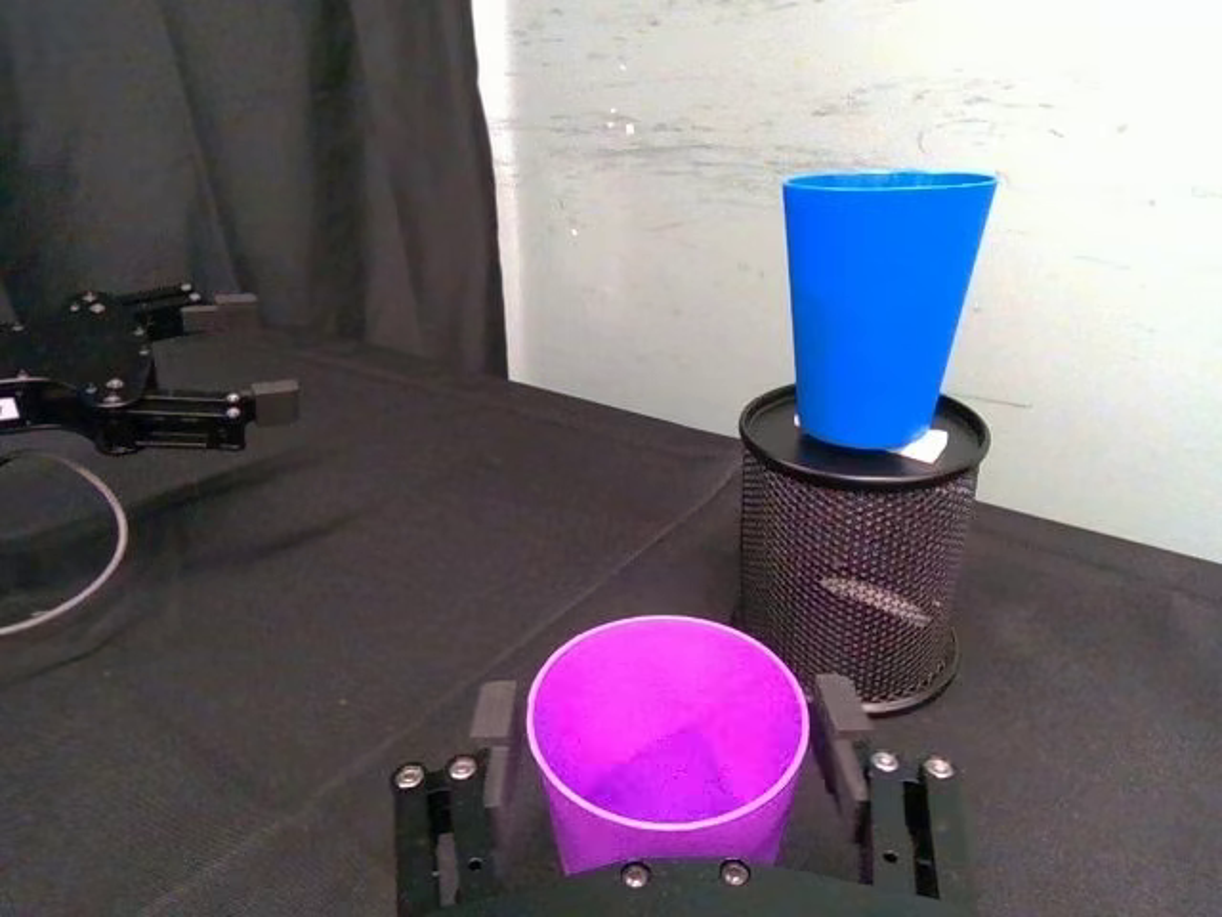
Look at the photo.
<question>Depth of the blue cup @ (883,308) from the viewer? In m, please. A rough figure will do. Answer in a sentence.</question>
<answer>Seen from the camera, the blue cup @ (883,308) lies at a depth of 0.22 m.</answer>
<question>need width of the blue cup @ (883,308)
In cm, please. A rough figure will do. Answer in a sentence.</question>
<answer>To grasp the blue cup @ (883,308), the gripper must open about 5 cm.</answer>
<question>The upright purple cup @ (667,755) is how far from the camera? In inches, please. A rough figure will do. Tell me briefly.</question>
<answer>The depth of the upright purple cup @ (667,755) is 7 in.</answer>
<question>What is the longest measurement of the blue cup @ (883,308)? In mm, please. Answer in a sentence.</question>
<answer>The longest side of the blue cup @ (883,308) is approximately 96 mm.</answer>
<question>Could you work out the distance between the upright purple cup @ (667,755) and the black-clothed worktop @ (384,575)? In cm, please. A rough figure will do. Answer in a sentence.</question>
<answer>The real-world distance between the upright purple cup @ (667,755) and the black-clothed worktop @ (384,575) is approximately 23 cm.</answer>
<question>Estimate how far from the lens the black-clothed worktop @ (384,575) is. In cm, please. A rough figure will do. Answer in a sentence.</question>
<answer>Measured from the camera, the black-clothed worktop @ (384,575) is 36 cm away.</answer>
